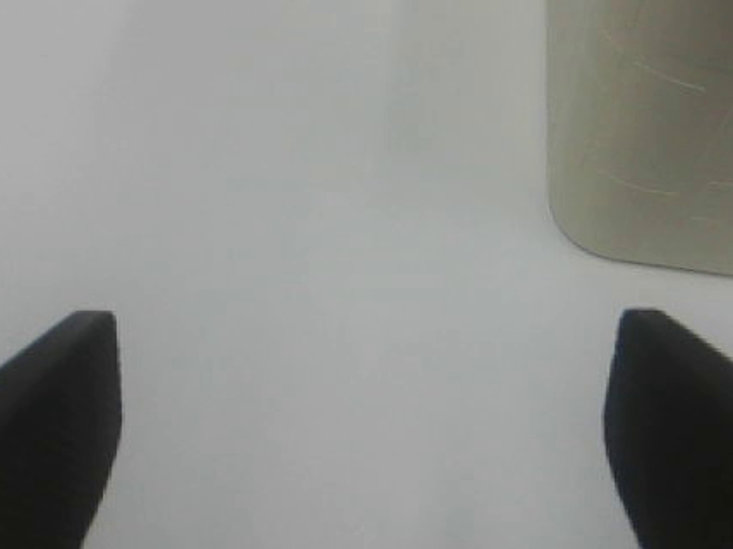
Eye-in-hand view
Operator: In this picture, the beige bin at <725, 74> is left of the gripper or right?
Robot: right
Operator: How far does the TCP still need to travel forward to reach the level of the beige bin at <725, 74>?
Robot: 19.4 cm
